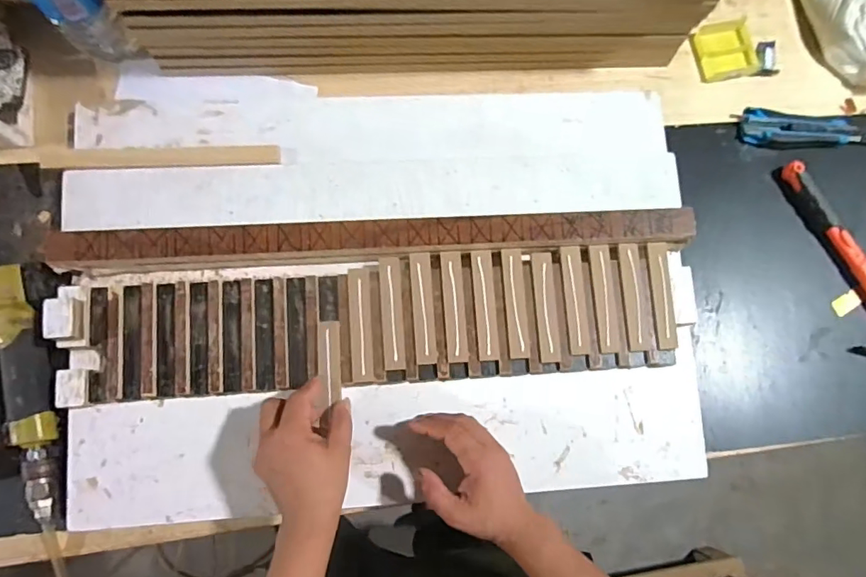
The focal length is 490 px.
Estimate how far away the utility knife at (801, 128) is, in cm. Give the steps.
Opposite edges: (737, 126), (863, 134)
Actual size parallel to the image plane: about 14.7 cm
Apparent size = sqrt((863 - 737)^2 + (134 - 126)^2) = 126 px
Distance from the camera = focal length * actual size / apparent size = 490 * 14.7 / 126 = 57.2 cm
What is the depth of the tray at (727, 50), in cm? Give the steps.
Opposite edges: (694, 56), (754, 44)
Actual size parallel to the image plane: about 7.4 cm
Apparent size = sqrt((754 - 694)^2 + (56 - 44)^2) = 61 px
Distance from the camera = focal length * actual size / apparent size = 490 * 7.4 / 61 = 59.4 cm
